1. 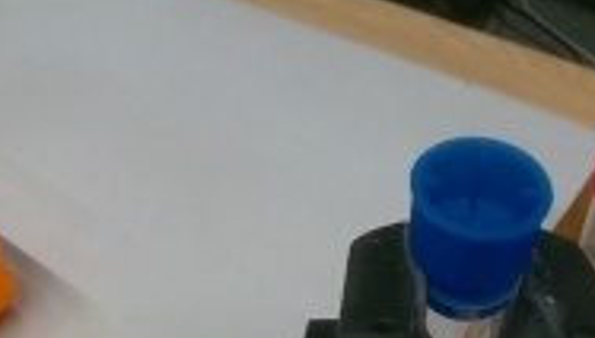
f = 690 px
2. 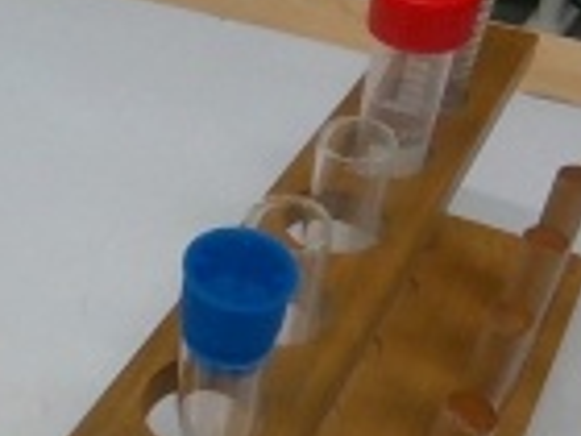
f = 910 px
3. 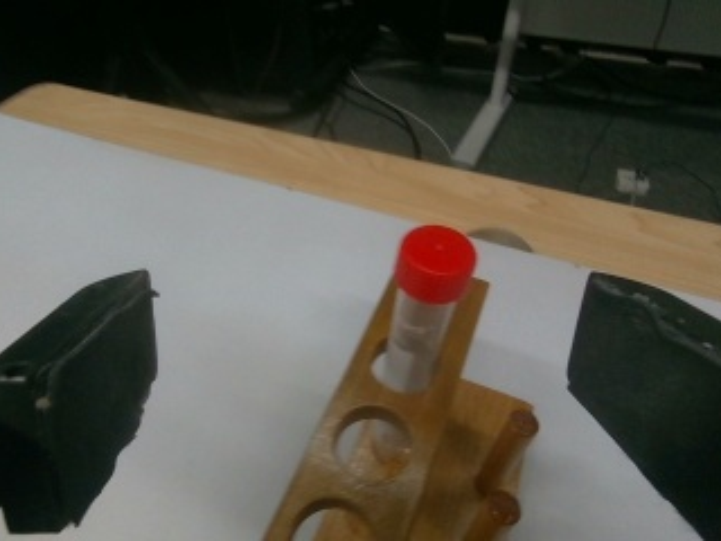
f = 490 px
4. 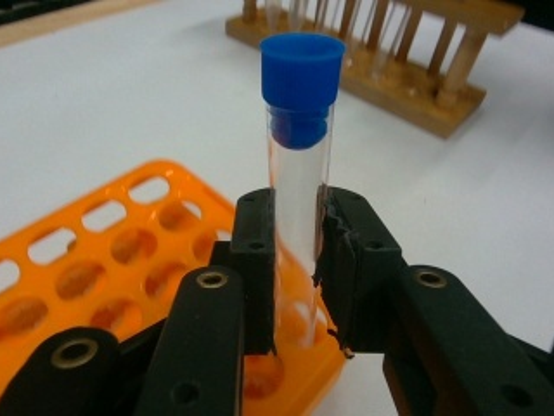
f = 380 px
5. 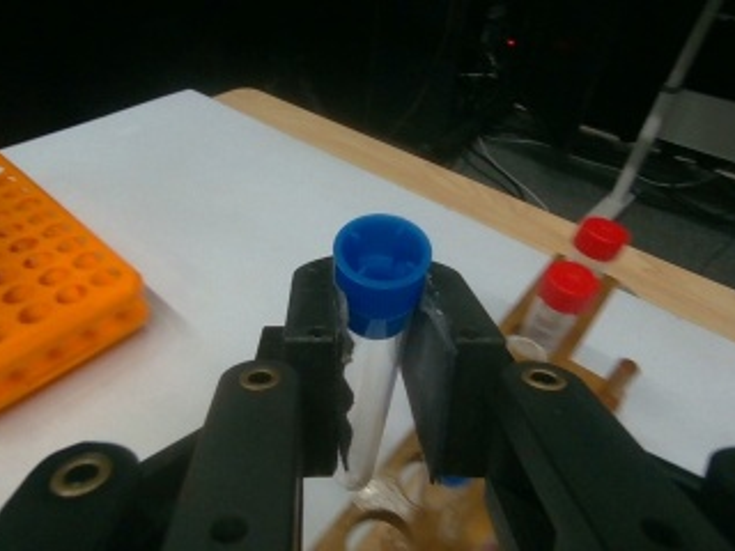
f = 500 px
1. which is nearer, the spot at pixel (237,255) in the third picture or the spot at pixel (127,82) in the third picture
the spot at pixel (237,255) in the third picture
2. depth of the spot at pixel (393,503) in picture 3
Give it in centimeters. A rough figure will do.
13 centimetres
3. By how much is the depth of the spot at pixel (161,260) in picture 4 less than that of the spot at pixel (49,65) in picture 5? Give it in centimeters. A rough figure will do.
90 centimetres
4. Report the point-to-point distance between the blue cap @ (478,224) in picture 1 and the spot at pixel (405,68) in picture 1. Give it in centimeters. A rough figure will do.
40 centimetres
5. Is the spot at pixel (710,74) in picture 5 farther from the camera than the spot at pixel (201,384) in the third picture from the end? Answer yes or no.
yes
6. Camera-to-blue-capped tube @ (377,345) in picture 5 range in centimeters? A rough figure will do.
8 centimetres
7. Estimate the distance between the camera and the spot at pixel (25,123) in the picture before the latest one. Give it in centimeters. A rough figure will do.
27 centimetres
